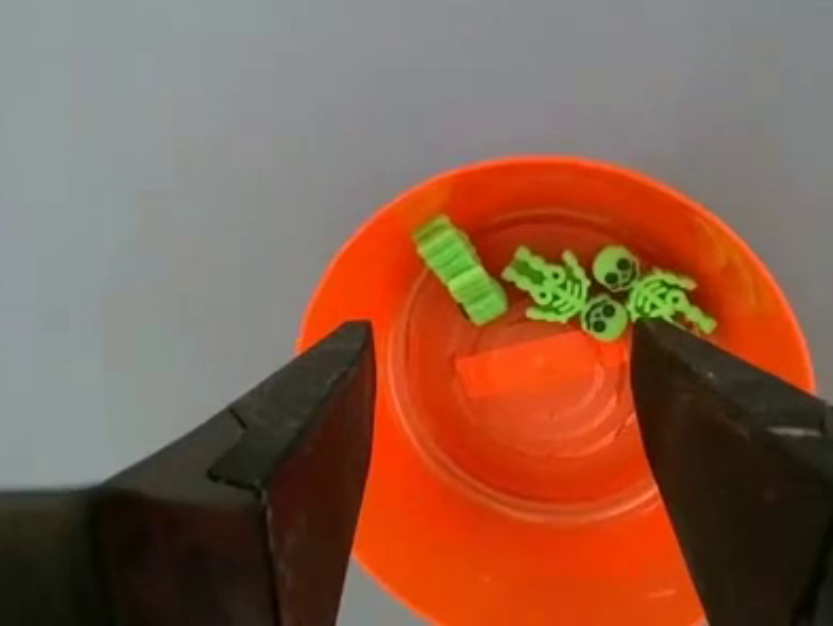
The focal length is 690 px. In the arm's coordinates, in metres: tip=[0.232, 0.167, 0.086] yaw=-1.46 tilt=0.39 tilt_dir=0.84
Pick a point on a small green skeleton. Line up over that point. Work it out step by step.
Small green skeleton: at (557, 284)
Spot straight below the gripper: (554, 292)
Error right in the picture ≈ 0.000 m
Error up in the picture ≈ 0.002 m
Picture right, in the arm's axes = (cos(yaw), sin(yaw)) = (cos(-1.46), sin(-1.46)) = (0.111, -0.994)
Picture up, in the arm's axes = (-sin(yaw), cos(yaw)) = (0.994, 0.111)
Move = error right · picture right + error up · picture up = 0.000 · (0.111, -0.994) + 0.002 · (0.994, 0.111) = (0.002, 0.000) m
Goal = tip + move = (0.232, 0.167) + (0.002, 0.000) = (0.234, 0.167) m
Distance to move = √(0.002² + 0.000²) = 0.002 m
Lined up before the move (within 0.02 m)? 0.002 < 0.02, so yes
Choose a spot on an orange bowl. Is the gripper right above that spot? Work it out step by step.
Orange bowl: at (514, 531)
Spot straight below the gripper: (554, 292)
Error right in the picture ≈ -0.011 m
Error up in the picture ≈ -0.070 m
Picture right, in the arm's axes = (cos(yaw), sin(yaw)) = (cos(-1.46), sin(-1.46)) = (0.111, -0.994)
Picture up, in the arm's axes = (-sin(yaw), cos(yaw)) = (0.994, 0.111)
Move = error right · picture right + error up · picture up = -0.011 · (0.111, -0.994) + (-0.070) · (0.994, 0.111) = (-0.071, 0.003) m
Goal = tip + move = (0.232, 0.167) + (-0.071, 0.003) = (0.161, 0.170) m
Distance to move = √((-0.071)² + 0.003²) = 0.071 m
Lined up (within 0.02 m)? 0.071 ≥ 0.02, so no
